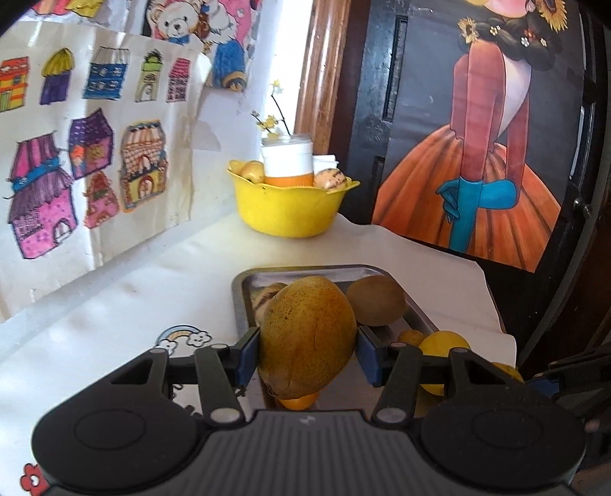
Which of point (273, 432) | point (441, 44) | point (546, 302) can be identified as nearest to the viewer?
point (273, 432)

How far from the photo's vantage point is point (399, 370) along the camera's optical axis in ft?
0.28

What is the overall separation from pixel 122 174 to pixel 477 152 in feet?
2.58

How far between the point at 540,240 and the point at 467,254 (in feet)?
0.90

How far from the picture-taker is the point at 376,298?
0.28 m

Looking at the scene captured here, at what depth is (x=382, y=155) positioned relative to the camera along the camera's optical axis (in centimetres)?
70.0

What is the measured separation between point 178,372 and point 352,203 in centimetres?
75.2

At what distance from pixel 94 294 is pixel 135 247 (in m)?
0.09

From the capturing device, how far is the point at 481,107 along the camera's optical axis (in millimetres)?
563

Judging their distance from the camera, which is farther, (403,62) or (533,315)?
(533,315)

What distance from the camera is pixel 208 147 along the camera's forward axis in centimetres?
40.1

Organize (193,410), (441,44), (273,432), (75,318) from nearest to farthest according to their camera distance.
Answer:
(273,432)
(193,410)
(75,318)
(441,44)

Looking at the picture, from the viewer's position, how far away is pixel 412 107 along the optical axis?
617 mm

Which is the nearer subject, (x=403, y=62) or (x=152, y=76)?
(x=152, y=76)

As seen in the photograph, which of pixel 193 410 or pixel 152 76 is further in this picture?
pixel 152 76

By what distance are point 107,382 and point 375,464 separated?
7.6 centimetres

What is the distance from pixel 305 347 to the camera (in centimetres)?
12.7

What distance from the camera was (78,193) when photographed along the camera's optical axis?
0.21m

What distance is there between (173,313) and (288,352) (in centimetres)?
19.3

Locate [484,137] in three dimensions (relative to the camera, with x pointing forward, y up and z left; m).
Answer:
(0.599, 0.346, -0.477)

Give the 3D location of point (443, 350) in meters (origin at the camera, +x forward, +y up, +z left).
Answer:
(0.206, -0.069, -0.111)

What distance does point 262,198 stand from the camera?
393 millimetres

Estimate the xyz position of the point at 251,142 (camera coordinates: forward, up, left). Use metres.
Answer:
(0.501, 0.236, 0.108)
